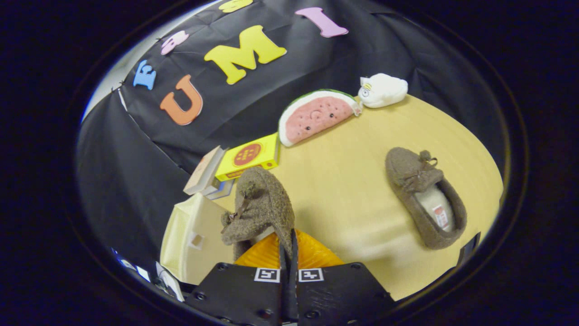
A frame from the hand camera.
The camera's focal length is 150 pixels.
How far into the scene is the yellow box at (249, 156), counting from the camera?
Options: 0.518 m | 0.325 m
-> 0.518 m
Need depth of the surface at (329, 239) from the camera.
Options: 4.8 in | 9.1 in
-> 9.1 in
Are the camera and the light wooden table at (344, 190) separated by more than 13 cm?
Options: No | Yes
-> Yes
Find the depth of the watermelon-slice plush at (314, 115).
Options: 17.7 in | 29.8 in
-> 17.7 in
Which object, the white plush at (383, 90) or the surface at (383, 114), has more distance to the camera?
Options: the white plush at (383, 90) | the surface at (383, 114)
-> the surface at (383, 114)
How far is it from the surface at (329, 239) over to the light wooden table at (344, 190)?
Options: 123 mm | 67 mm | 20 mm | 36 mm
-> 123 mm
